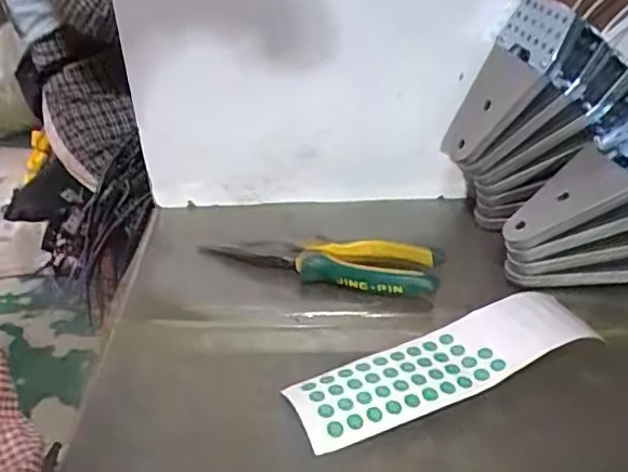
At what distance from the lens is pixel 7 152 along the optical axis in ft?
7.59

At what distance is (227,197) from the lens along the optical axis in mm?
566

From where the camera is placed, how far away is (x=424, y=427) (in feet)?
1.19

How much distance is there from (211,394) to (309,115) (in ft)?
0.77

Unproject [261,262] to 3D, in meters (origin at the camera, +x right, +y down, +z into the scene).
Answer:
(-0.043, 0.022, 0.496)

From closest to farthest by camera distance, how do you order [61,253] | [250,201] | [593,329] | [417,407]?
[417,407], [593,329], [250,201], [61,253]

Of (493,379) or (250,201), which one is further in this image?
(250,201)

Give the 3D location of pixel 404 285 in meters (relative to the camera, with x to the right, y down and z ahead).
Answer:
(0.066, 0.036, 0.445)

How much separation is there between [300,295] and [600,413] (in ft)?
0.72

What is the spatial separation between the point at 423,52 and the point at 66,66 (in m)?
0.77

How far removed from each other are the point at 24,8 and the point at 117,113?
24.9 cm

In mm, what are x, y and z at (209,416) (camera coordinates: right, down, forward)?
(-66, 113, 380)

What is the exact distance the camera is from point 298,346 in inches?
16.49

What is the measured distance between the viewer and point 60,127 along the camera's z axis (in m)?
1.09

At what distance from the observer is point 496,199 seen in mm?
519

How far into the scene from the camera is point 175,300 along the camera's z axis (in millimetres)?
463

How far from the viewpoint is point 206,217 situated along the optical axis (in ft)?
1.87

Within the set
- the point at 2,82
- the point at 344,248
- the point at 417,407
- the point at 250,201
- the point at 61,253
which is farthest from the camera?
the point at 2,82

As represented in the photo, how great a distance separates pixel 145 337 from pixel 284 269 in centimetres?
12.1

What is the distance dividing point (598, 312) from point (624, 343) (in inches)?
1.35

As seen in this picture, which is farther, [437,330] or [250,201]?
[250,201]

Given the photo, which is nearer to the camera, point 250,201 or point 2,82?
point 250,201

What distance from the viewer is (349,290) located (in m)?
0.46
